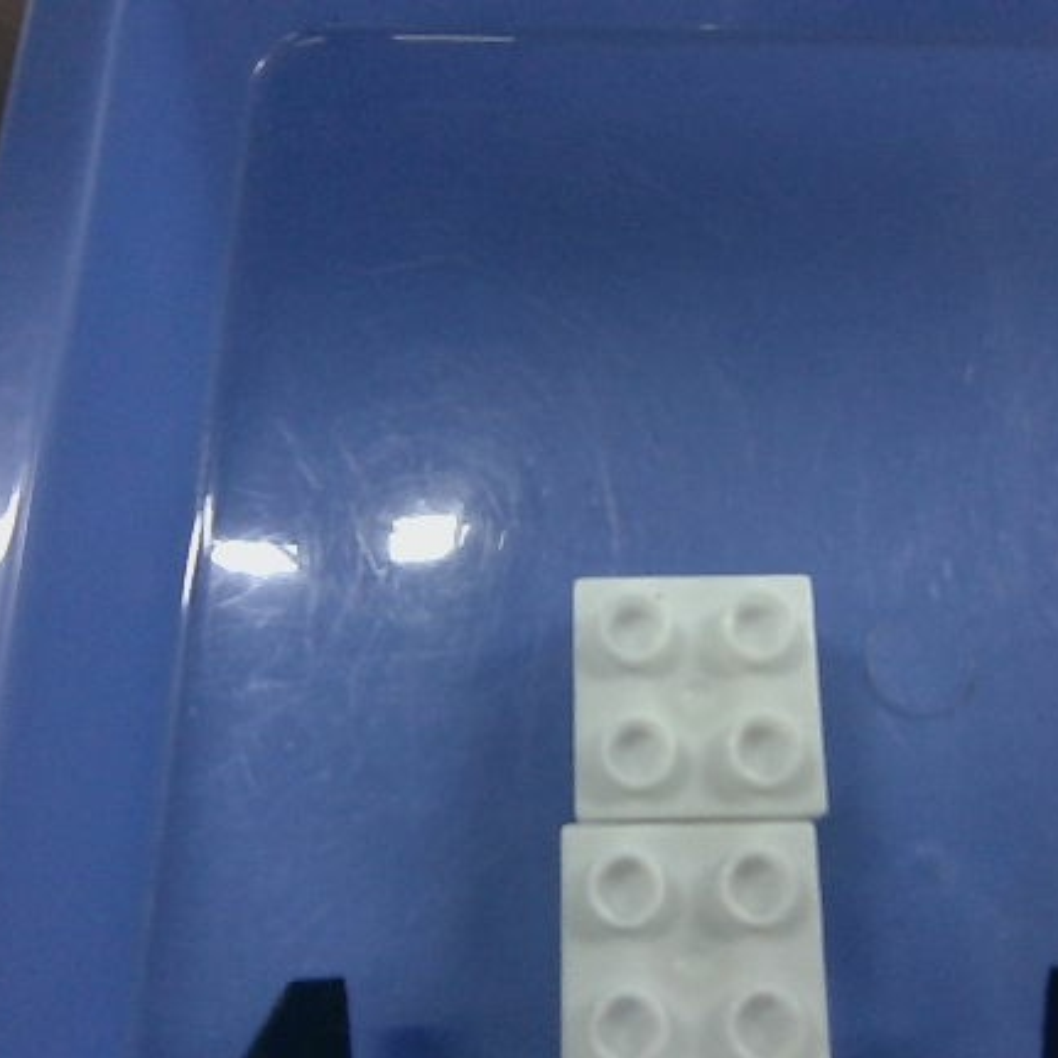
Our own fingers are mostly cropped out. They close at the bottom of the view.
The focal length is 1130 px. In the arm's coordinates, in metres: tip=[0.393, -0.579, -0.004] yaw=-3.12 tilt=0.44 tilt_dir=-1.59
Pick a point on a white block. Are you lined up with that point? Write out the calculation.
White block: pixel (691, 919)
Where the gripper would land: (692, 1008)
Error right in the picture: about -0.002 m
Error up in the picture: about 0.011 m
Picture right, in the arm's axes = (cos(yaw), sin(yaw)) = (cos(-3.12), sin(-3.12)) = (-1.000, -0.022)
Picture up, in the arm's axes = (-sin(yaw), cos(yaw)) = (0.022, -1.000)
Move = error right * picture right + error up * picture up = -0.002 * (-1.000, -0.022) + 0.011 * (0.022, -1.000) = (0.002, -0.011) m
Target = tip + move = (0.393, -0.579) + (0.002, -0.011) = (0.395, -0.590) m
Length of the move = sqrt(0.002^2 + (-0.011)^2) = 0.011 m
Lined up (within 0.02 m)? 0.011 < 0.02, so yes
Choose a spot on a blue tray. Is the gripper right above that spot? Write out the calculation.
Blue tray: pixel (386, 330)
Where the gripper would land: (692, 1008)
Error right in the picture: about -0.046 m
Error up in the picture: about 0.104 m
Picture right, in the arm's axes = (cos(yaw), sin(yaw)) = (cos(-3.12), sin(-3.12)) = (-1.000, -0.022)
Picture up, in the arm's axes = (-sin(yaw), cos(yaw)) = (0.022, -1.000)
Move = error right * picture right + error up * picture up = -0.046 * (-1.000, -0.022) + 0.104 * (0.022, -1.000) = (0.048, -0.103) m
Target = tip + move = (0.393, -0.579) + (0.048, -0.103) = (0.441, -0.682) m
Length of the move = sqrt(0.048^2 + (-0.103)^2) = 0.114 m
Lined up (within 0.02 m)? 0.114 >= 0.02, so no
